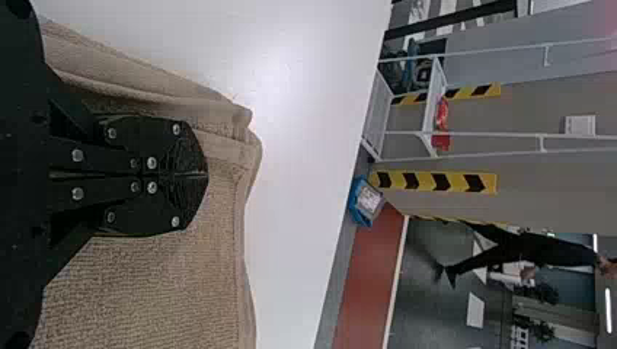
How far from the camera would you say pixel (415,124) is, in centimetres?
217.0 cm or so.
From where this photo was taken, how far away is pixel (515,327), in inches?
About 419.1 in from the camera.
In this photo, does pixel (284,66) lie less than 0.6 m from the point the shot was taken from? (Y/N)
Y
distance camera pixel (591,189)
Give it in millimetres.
It's about 1514 mm away.
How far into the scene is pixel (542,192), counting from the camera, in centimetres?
Its depth is about 165.6 cm.
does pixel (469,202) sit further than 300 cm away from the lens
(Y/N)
N
